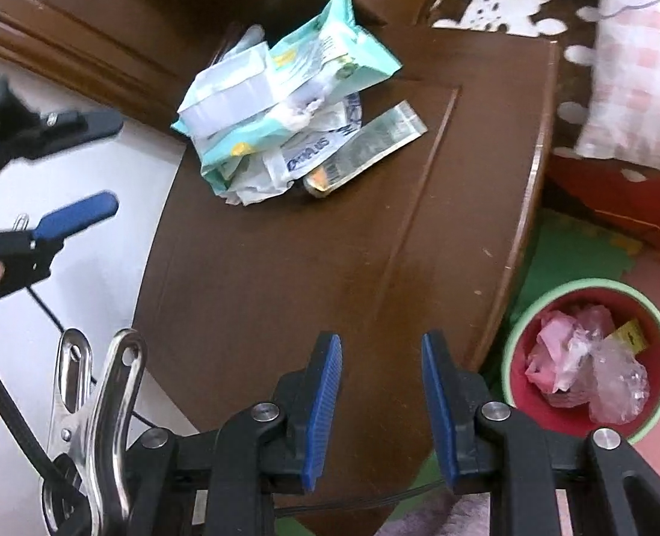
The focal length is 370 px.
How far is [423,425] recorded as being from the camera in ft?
0.788

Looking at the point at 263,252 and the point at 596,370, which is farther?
the point at 596,370

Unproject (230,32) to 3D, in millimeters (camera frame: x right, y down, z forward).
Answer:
(-132, -283, 379)

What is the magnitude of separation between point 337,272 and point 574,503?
9.16 inches

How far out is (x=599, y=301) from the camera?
466 millimetres

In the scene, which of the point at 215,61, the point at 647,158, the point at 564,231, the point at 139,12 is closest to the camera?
the point at 647,158

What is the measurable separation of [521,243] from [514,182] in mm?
43

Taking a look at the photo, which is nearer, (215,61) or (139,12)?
(139,12)

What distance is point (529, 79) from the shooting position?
8.82 inches

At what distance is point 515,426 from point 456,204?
0.200 meters

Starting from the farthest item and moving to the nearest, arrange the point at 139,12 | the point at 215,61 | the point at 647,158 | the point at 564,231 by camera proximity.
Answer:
the point at 564,231 > the point at 215,61 > the point at 139,12 > the point at 647,158

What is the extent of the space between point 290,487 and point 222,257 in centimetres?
30.9

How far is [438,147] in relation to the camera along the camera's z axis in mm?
258

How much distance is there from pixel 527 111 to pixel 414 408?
9.05 inches

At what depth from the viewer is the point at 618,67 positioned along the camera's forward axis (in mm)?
195

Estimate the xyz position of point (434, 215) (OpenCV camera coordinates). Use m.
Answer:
(0.073, -0.037, 0.253)

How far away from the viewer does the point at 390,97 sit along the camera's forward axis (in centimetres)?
28.2

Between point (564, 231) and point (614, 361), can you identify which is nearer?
point (614, 361)

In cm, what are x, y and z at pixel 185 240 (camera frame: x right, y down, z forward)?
(-16.9, -3.0, 40.7)

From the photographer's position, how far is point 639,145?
0.697 ft

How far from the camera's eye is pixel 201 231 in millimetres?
389

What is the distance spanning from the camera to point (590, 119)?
9.19 inches

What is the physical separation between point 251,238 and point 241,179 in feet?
0.185
